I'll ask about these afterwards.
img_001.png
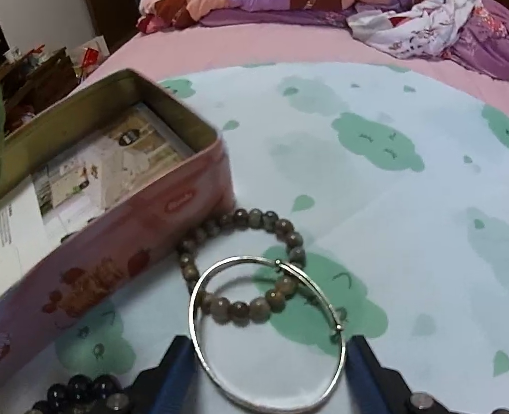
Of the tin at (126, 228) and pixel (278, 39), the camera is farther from pixel (278, 39).
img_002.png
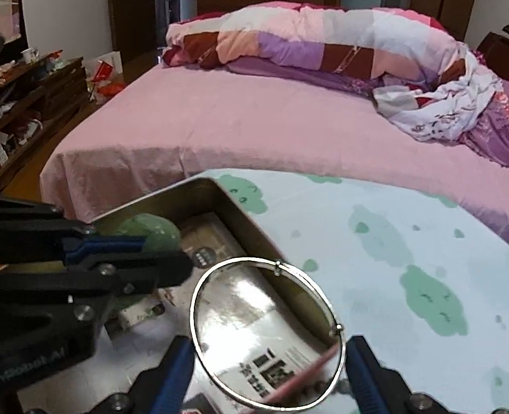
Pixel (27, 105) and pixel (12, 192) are 0.55 meters apart.
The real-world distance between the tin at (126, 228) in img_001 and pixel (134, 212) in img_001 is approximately 0.01 meters.
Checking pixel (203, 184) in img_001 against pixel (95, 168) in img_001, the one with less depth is pixel (203, 184) in img_001.
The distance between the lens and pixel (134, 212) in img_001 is 0.12 meters.
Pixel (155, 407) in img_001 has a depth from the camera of 0.07 meters.
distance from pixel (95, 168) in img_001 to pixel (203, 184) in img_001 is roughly 0.11 meters
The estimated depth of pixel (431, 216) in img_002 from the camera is 0.26 meters.
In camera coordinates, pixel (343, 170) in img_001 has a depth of 0.17 meters.
